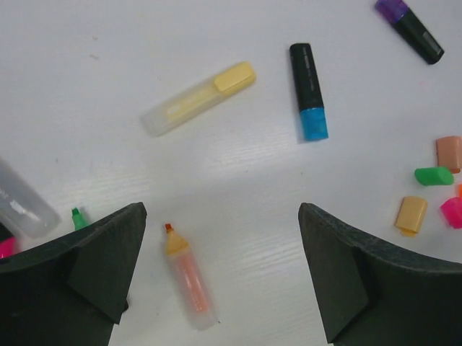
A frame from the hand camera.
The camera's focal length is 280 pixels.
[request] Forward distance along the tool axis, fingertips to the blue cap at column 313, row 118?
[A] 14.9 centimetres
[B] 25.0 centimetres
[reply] A
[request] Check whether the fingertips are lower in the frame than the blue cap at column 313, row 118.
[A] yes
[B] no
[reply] A
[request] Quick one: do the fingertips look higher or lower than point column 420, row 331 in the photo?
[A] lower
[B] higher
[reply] B
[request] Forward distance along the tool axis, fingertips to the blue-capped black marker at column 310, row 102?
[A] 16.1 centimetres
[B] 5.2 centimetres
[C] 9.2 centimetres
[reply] A
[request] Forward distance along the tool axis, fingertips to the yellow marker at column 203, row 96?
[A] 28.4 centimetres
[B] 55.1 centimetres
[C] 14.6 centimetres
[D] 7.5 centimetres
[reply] C
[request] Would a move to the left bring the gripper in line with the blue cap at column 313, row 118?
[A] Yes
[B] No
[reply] B
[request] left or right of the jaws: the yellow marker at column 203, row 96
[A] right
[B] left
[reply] B
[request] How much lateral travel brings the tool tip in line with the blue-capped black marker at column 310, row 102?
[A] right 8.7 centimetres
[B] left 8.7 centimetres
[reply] A
